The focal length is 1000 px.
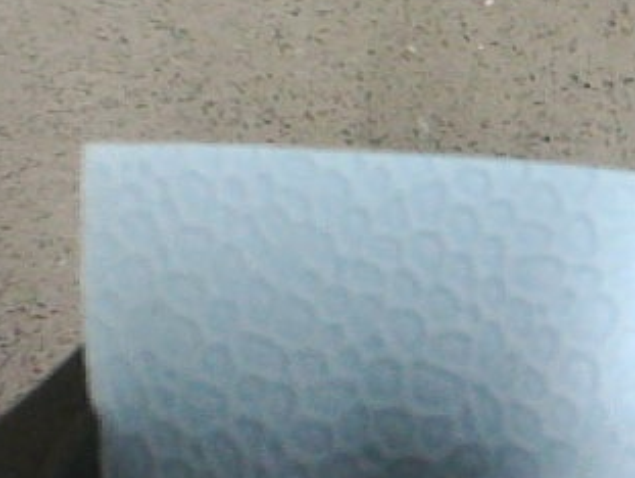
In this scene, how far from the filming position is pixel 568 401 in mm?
93

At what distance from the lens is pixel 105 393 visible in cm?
9.7

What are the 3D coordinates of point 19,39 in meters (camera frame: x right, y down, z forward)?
(-0.098, -0.066, 0.335)

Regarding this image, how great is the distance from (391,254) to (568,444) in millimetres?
24

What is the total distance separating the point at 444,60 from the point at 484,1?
0.023 metres

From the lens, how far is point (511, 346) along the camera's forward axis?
0.303 feet

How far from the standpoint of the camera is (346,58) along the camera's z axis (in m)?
0.304

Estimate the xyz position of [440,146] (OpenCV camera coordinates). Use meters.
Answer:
(0.036, -0.027, 0.289)

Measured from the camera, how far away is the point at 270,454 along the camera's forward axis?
0.095 m

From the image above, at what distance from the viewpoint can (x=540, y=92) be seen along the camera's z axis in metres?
0.286

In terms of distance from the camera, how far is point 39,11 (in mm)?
336

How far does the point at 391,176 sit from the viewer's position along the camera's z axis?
0.092 meters

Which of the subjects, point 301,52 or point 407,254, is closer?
point 407,254

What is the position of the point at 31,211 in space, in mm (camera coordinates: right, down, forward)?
(-88, -9, 315)

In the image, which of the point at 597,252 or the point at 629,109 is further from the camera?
the point at 629,109

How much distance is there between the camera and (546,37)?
290 millimetres

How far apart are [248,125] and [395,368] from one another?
0.720 ft

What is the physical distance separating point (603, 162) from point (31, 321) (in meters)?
0.172

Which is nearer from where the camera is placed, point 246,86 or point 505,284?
point 505,284

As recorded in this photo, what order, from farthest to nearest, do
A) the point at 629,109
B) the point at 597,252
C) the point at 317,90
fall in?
the point at 317,90 > the point at 629,109 > the point at 597,252

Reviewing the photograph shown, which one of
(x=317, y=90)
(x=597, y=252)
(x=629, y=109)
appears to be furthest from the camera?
(x=317, y=90)

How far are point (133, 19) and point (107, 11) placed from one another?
0.010 m
